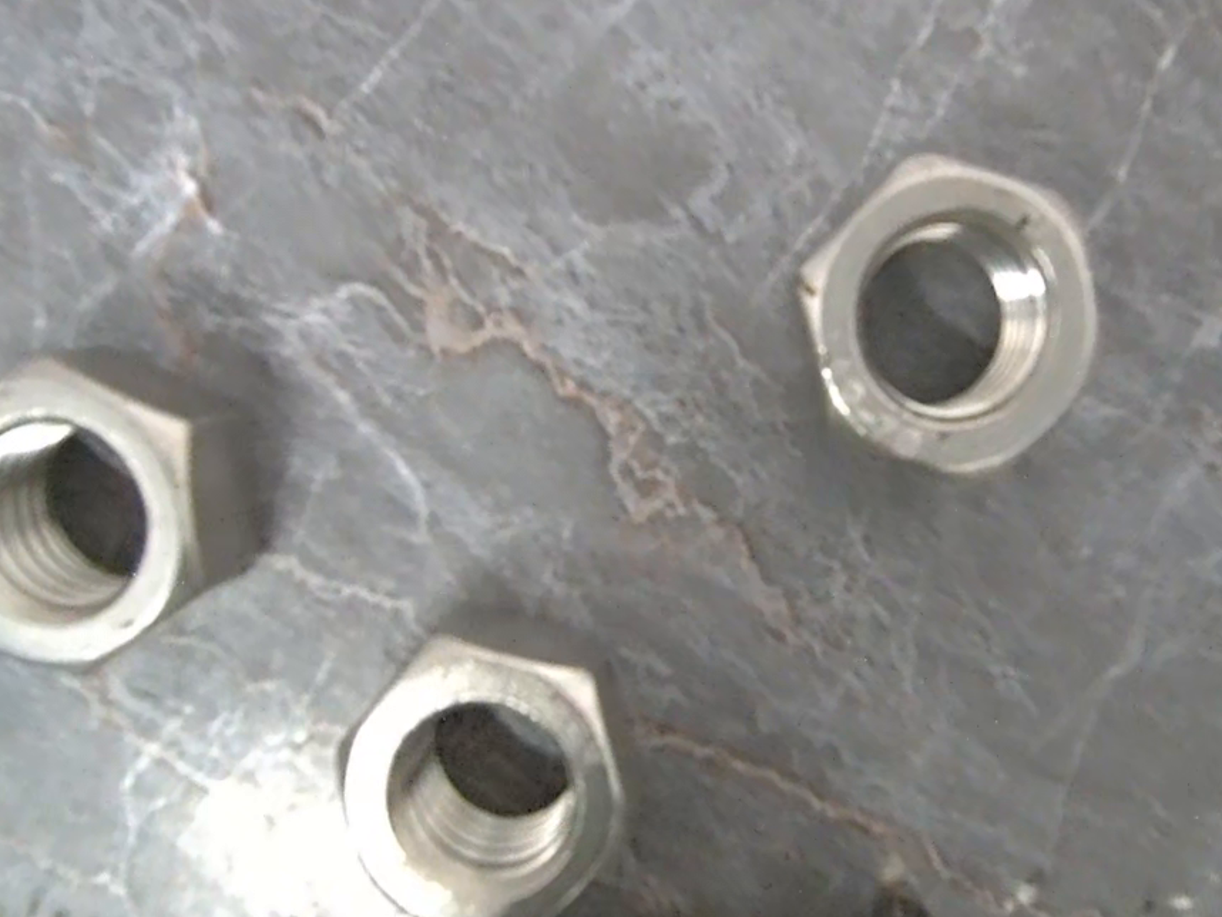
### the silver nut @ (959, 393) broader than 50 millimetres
Nope.

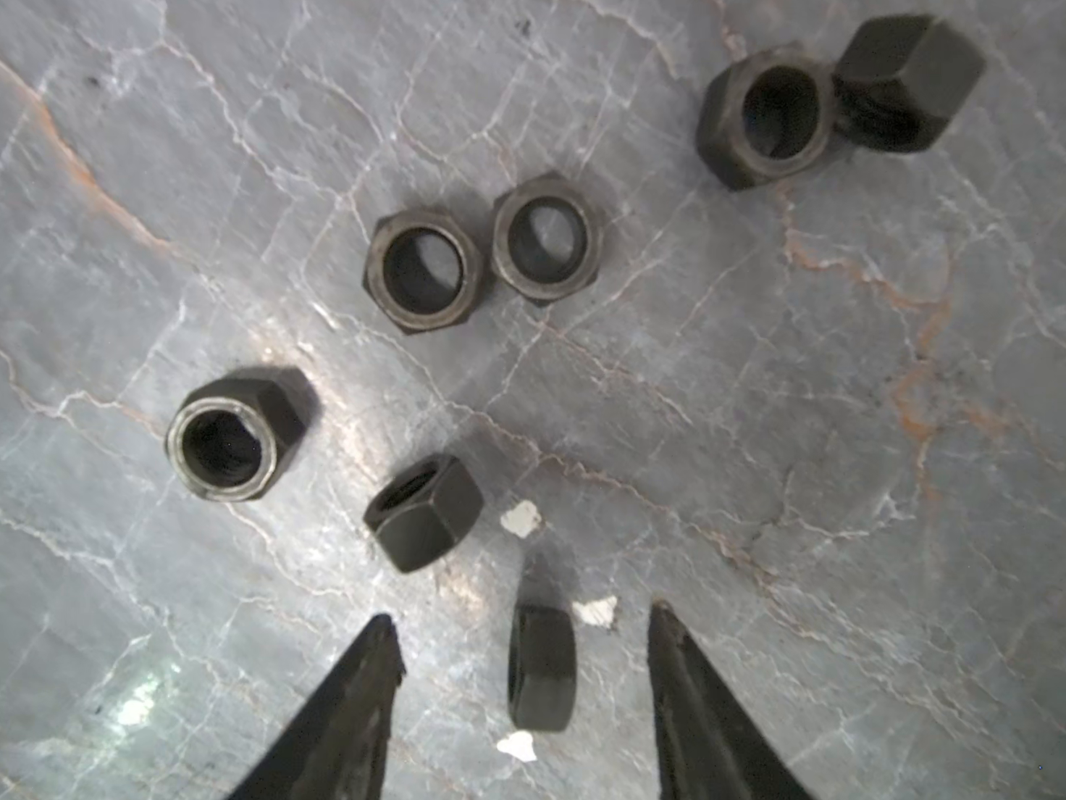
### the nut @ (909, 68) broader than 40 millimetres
Nope.

